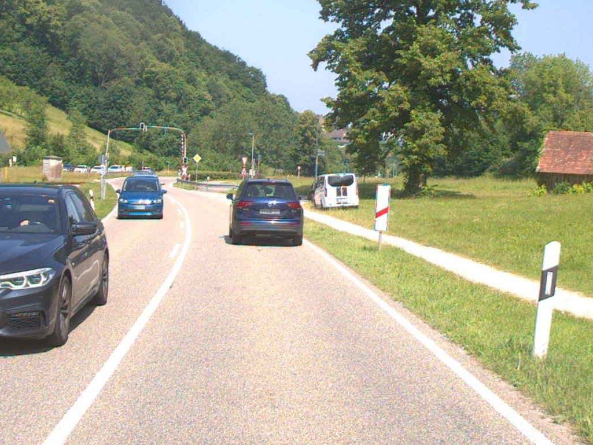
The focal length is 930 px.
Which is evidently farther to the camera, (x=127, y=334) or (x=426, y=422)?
(x=127, y=334)

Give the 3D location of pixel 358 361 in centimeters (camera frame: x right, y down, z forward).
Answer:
(56, 119, 848)

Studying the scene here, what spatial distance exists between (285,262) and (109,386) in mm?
11849

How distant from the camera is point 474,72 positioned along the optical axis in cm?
6007

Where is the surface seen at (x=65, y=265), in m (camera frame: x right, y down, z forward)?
(-2.33, 0.41, 9.41)

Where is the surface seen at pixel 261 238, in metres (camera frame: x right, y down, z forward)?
(-0.85, 0.36, 22.80)

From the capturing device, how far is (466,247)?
79.2 ft

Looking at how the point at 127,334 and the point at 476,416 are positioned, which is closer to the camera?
the point at 476,416

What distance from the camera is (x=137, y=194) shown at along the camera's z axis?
3736 cm

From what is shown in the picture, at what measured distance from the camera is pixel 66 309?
30.1 ft

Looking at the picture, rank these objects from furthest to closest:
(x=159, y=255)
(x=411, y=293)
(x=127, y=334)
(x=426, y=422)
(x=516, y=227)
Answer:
(x=516, y=227)
(x=159, y=255)
(x=411, y=293)
(x=127, y=334)
(x=426, y=422)

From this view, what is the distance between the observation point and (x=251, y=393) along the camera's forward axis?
696 centimetres

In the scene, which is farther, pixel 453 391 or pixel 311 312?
pixel 311 312

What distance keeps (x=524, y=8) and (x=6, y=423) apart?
59.1 metres

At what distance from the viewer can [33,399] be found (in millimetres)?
6766

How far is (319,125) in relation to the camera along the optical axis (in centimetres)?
6388

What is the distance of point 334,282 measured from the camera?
15369 millimetres

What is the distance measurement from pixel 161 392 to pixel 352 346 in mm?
2698

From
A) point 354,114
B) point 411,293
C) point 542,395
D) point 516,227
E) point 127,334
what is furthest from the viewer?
point 354,114

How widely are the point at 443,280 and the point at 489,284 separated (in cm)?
76

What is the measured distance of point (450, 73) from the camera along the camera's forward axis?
6207 cm

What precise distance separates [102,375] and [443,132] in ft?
191

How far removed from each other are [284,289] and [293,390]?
22.4ft
